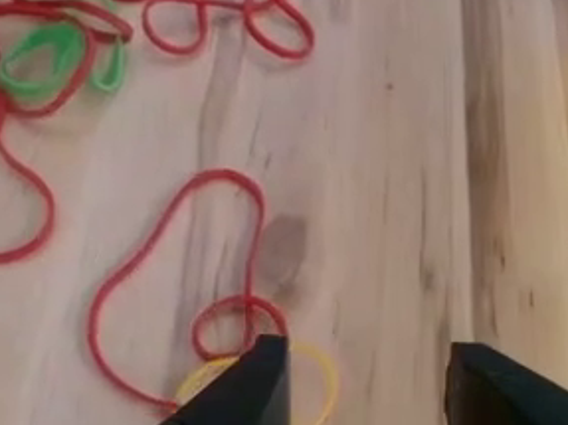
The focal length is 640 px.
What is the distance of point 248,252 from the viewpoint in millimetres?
203

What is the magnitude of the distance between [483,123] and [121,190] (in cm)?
13.7

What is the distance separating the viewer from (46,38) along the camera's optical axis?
0.23 m

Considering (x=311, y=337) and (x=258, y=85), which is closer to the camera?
(x=311, y=337)

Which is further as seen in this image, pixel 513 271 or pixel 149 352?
pixel 513 271

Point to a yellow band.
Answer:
(331, 378)

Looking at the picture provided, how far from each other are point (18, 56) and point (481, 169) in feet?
0.55

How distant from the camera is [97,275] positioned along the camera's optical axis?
191mm

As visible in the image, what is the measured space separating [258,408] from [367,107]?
0.18m

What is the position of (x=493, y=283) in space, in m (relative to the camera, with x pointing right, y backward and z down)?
(0.071, -0.211, 0.024)

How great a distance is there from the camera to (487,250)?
0.22m

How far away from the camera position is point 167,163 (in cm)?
21.5

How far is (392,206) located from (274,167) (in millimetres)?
43

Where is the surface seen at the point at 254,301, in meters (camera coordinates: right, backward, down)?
(-0.009, -0.194, 0.027)

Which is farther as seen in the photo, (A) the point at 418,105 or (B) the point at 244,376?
(A) the point at 418,105

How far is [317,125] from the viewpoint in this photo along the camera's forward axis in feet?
0.76

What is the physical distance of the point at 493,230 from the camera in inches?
8.73

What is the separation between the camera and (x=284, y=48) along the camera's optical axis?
0.24 metres
